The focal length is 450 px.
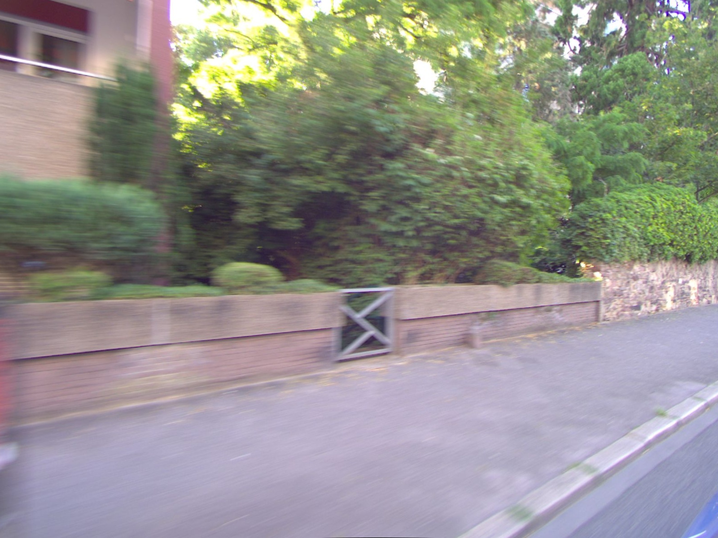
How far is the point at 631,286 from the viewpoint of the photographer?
414 inches

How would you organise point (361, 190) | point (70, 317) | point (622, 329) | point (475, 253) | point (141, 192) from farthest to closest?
point (622, 329) > point (475, 253) > point (361, 190) > point (141, 192) > point (70, 317)

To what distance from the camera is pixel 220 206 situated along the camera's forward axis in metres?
6.87

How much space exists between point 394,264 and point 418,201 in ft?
3.44

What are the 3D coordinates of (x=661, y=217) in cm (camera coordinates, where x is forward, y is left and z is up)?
(1097, -770, 127)

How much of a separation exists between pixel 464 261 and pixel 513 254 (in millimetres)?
1629

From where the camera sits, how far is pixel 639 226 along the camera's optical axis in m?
10.1

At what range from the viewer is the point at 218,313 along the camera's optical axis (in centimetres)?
440

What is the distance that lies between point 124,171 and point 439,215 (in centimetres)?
378

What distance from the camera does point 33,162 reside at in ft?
16.1

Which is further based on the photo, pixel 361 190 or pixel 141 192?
pixel 361 190

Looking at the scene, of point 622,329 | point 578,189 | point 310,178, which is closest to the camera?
point 310,178

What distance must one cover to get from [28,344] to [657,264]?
1319cm

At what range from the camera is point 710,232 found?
42.8ft

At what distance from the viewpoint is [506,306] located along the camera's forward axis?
24.2 ft

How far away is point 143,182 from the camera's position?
5.14 m

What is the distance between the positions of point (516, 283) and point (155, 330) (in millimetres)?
5673

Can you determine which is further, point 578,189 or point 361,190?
point 578,189

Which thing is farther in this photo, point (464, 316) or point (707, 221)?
point (707, 221)

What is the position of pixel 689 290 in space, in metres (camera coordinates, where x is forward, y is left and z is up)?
(13.25, -10.17, -0.64)

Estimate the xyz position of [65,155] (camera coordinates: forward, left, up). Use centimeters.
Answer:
(504, 322, 120)

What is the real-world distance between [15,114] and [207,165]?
2012 mm

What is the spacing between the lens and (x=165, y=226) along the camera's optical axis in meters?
5.54
